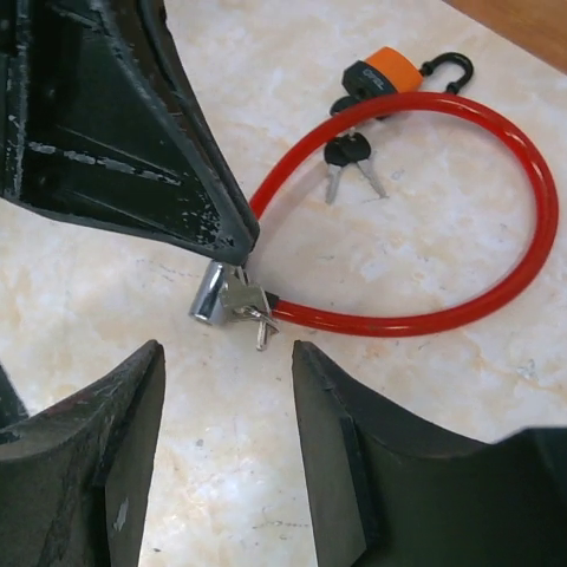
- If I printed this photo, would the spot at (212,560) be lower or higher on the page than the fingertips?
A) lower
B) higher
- A
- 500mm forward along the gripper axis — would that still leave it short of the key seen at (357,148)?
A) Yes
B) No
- B
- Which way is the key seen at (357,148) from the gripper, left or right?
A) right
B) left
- A
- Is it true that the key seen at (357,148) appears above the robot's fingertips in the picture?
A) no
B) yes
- B
